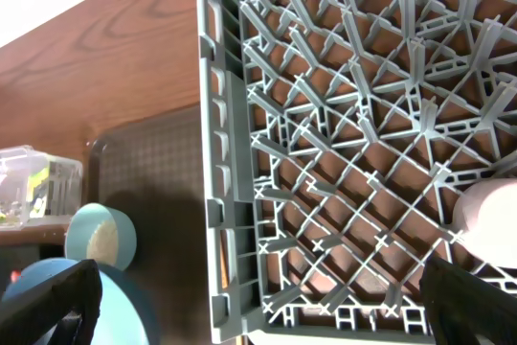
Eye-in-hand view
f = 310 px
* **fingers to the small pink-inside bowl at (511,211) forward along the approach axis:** 10.5 centimeters
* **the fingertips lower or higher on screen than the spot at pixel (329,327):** Higher
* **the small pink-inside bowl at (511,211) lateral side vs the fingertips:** Right
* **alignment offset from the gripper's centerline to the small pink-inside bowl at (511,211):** 16.6 centimeters to the right, 3.9 centimeters down
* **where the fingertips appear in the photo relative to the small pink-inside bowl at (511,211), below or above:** Below
